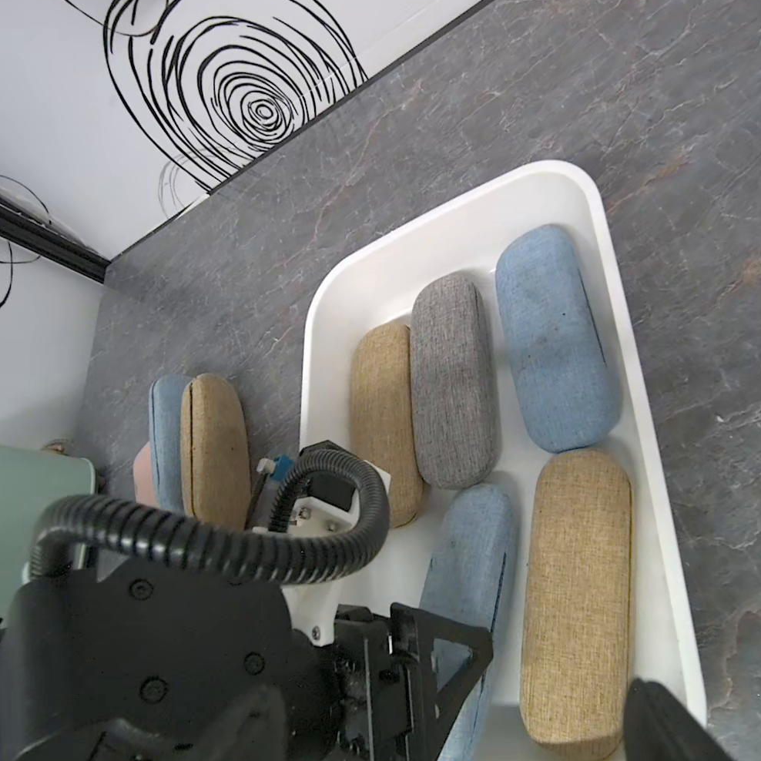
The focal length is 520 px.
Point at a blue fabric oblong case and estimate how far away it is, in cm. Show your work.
Location: (568, 389)
Endpoints: (518, 238), (586, 446)
Span in the image = √((586 - 518)² + (446 - 238)²) = 219 px
Real span ≈ 15.3 cm
Depth = focal length × real span / span in the image = 520 × 15.3 / 219 = 36.3 cm
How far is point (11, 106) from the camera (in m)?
0.664
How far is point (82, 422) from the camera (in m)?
0.746
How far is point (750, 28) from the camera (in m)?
0.372
